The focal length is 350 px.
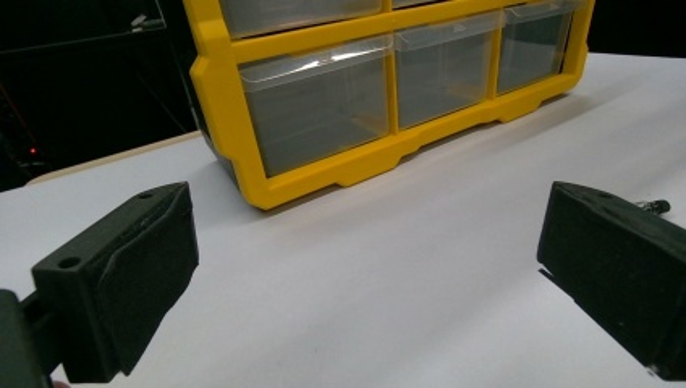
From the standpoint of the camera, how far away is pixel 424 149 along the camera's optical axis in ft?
1.079

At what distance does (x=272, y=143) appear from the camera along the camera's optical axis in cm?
24.6

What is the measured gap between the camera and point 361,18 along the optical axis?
0.791 ft

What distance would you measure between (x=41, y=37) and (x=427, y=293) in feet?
5.446

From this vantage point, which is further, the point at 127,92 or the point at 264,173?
the point at 127,92

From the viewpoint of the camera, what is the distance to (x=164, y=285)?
0.255 ft

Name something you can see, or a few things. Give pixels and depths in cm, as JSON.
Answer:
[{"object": "organizer", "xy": [389, 104], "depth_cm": 28.4}]

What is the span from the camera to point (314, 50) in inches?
9.02

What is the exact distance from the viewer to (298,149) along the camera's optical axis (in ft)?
0.847

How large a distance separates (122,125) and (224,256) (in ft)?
5.177

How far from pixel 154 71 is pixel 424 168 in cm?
154.2

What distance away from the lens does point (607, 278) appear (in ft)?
0.242

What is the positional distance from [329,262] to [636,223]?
15.8 cm

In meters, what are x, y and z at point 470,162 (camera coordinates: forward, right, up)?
(0.296, 0.109, 0.026)

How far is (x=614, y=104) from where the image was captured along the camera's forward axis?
372 millimetres

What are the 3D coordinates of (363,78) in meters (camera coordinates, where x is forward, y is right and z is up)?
(0.262, 0.016, 0.086)

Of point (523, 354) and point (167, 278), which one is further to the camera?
point (523, 354)

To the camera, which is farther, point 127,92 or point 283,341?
point 127,92
